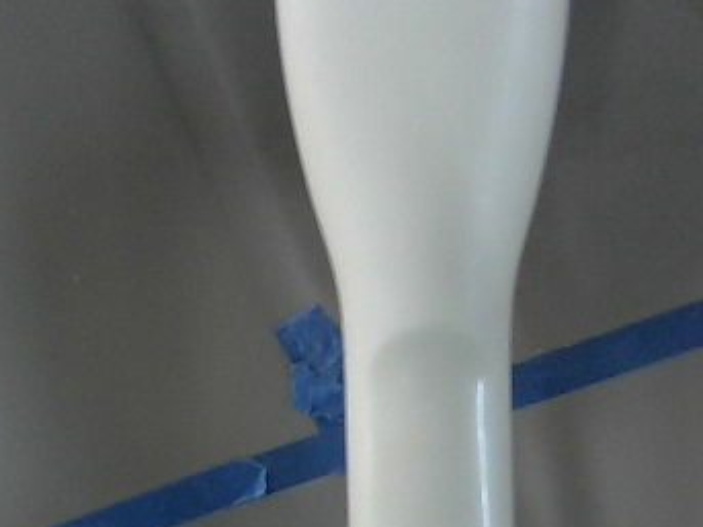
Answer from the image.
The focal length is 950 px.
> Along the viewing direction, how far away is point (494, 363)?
roughly 0.126 m
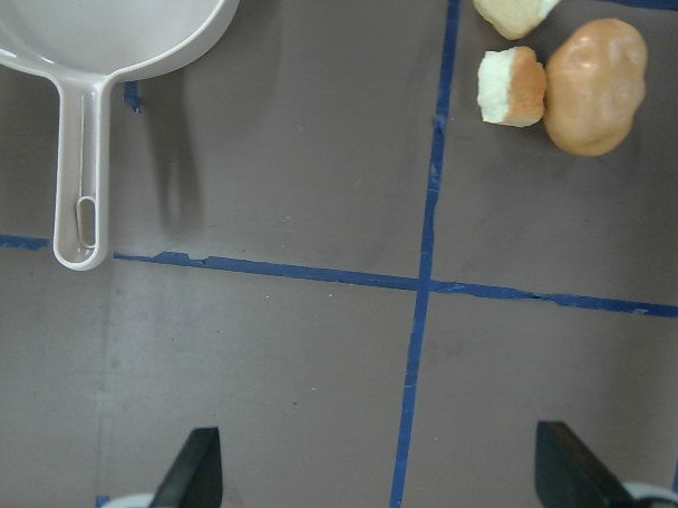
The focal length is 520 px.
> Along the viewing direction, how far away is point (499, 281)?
roughly 0.421 m
